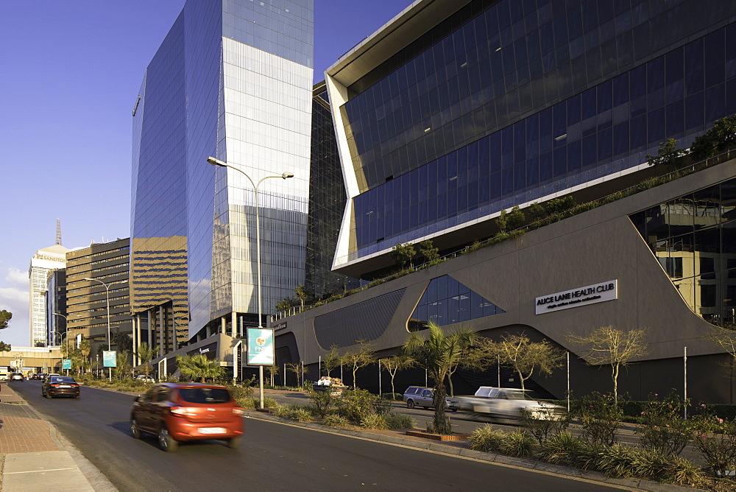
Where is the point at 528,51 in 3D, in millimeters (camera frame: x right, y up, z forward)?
(12828, 15600, 49344)

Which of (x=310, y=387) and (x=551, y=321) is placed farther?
(x=551, y=321)

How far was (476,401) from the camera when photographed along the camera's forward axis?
28.2 m

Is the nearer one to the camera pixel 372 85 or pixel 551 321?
pixel 551 321

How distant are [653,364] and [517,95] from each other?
2676cm

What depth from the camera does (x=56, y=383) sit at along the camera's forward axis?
126 feet

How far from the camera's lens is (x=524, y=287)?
39.8 meters

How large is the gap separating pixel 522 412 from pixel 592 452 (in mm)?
3367

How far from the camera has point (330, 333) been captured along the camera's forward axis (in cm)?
6438

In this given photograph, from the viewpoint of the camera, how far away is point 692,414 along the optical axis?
27.7m

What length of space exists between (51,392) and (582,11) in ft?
146

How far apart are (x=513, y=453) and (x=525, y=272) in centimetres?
2734

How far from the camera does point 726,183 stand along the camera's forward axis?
93.6ft

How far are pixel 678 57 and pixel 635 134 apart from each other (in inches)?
207

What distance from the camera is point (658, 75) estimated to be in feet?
132

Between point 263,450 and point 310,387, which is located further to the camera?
point 310,387

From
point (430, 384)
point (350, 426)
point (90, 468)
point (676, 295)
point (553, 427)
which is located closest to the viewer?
point (90, 468)

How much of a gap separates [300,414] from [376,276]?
4632 cm

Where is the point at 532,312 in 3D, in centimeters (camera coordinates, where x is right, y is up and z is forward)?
(1039, -421, 3888)

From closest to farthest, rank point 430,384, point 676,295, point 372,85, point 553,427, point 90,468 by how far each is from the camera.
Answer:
point 90,468
point 553,427
point 676,295
point 430,384
point 372,85

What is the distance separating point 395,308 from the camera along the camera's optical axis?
177 ft

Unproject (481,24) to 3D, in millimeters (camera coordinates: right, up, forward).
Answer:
(9805, 19070, 53094)

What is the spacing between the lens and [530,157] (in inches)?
1891
